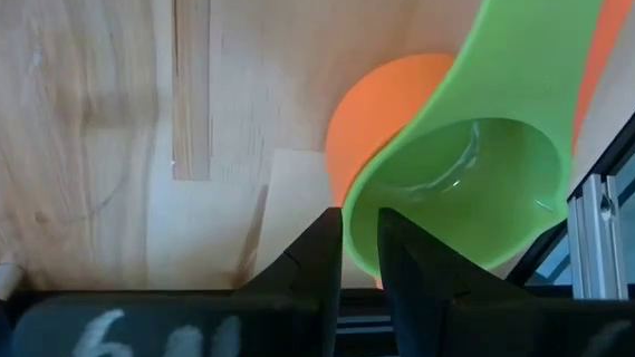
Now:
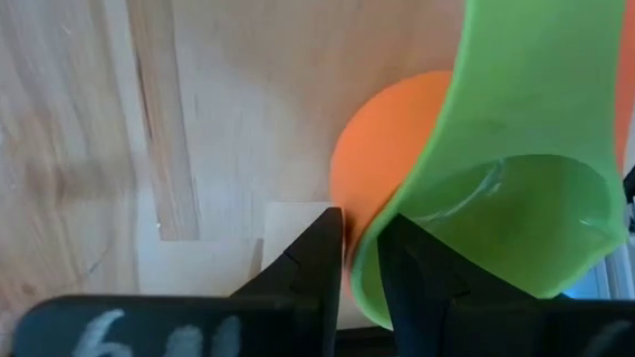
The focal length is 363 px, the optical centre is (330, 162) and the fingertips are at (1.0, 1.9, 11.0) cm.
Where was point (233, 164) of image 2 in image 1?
[249, 107]
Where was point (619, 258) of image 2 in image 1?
[591, 231]
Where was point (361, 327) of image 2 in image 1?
[356, 286]
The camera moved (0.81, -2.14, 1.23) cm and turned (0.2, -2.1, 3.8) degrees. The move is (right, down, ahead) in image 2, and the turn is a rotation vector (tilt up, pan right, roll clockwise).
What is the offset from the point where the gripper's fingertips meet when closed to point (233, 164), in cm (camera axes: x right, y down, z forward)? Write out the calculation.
Same point in image 1: (249, 107)
Lens distortion: small
Corrected for the turn = (249, 107) rotated by (-0.2, 2.1, -3.8) degrees = (260, 114)
Shift in y = 114 - 164 = -50 px
Pixels from centre = 114 - 162 = -48 px
Depth = (focal length × move down - pixels from centre × move ahead) / shift = (363 × (-2.14) - (-48) × 1.23) / (-50) = (-776.82 - (-59.04)) / (-50) = -717.78 / (-50) = 14.4 cm
Right of the camera = (x - centre x) × depth / focal length = (233 - 330) × 14.4 / 363 = -3.8 cm
Down from the camera = (y - centre y) × depth / focal length = (164 - 162) × 14.4 / 363 = 0.1 cm
Offset = (right, down, depth) - fingertips = (-3.8, 0.1, 14.4) - (1.0, 1.9, 11.0) = (-4.8, -1.8, 3.4) cm
Between the fingers? no
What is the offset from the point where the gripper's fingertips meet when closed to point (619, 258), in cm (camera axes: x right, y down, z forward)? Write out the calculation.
Same point in image 1: (591, 231)
Lens distortion: small
Corrected for the turn = (591, 231) rotated by (-0.2, 2.1, -3.8) degrees = (616, 216)
Shift in y = 216 - 258 = -42 px
Pixels from centre = 216 - 162 = 54 px
Depth = (focal length × move down - pixels from centre × move ahead) / shift = (363 × (-2.14) - 54 × 1.23) / (-42) = (-776.82 - 66.42) / (-42) = -843.24 / (-42) = 20.1 cm
Right of the camera ≈ 16.3 cm
Down from the camera ≈ 5.4 cm
Offset = (right, down, depth) - fingertips = (16.3, 5.4, 20.1) - (1.0, 1.9, 11.0) = (15.3, 3.5, 9.1) cm
Between the fingers? no
